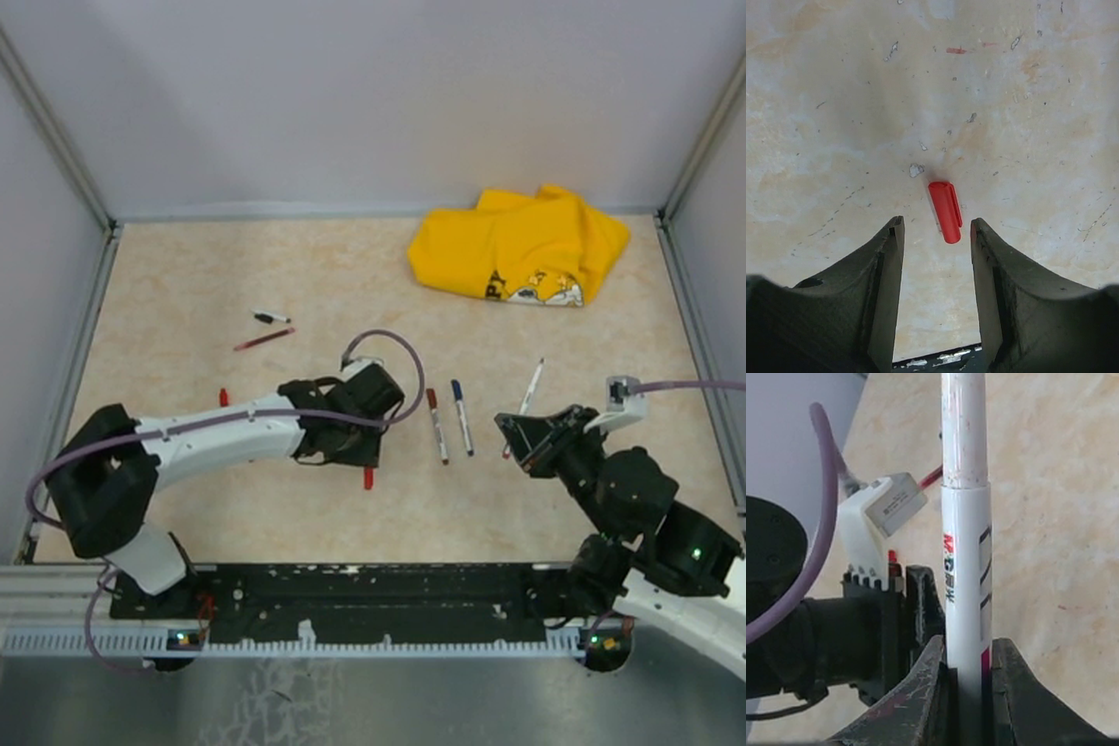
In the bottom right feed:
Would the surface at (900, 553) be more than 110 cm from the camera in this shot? No.
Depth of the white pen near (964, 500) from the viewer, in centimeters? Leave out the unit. 10.1
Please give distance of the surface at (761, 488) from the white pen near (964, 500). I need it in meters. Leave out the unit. 0.863
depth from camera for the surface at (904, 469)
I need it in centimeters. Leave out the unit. 73.3
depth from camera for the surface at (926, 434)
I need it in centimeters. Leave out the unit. 72.0
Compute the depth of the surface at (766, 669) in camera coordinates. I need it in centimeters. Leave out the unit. 29.7
